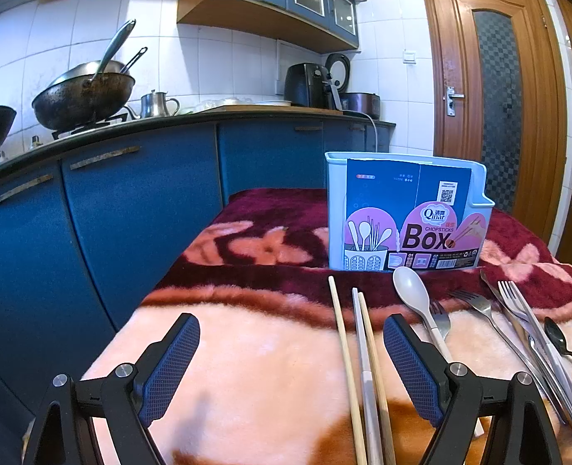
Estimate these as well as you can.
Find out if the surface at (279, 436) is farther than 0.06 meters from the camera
yep
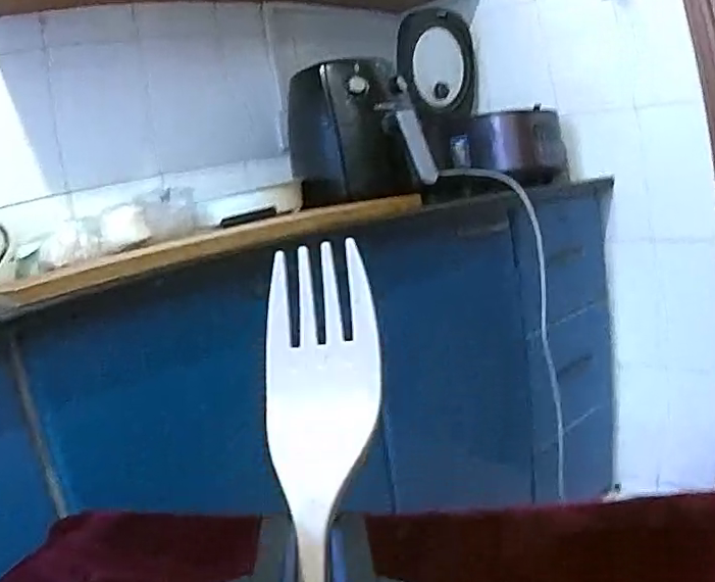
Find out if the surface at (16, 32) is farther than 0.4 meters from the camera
yep
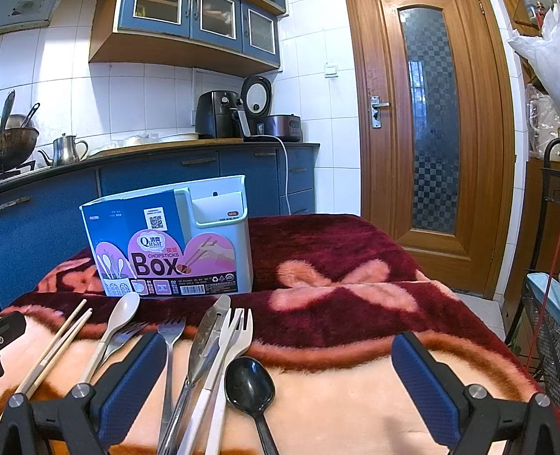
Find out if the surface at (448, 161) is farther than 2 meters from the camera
nope
